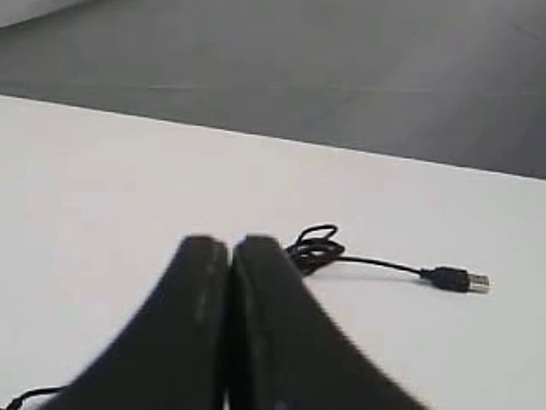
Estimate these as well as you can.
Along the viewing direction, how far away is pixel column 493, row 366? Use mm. 462 millimetres.
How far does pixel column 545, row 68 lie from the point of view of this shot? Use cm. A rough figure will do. 97 centimetres.
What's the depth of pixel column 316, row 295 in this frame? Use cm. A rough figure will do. 51 centimetres.
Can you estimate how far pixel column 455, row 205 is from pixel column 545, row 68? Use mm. 429 millimetres.
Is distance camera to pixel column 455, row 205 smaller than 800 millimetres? Yep.
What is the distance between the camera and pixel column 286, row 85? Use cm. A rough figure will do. 104 centimetres.
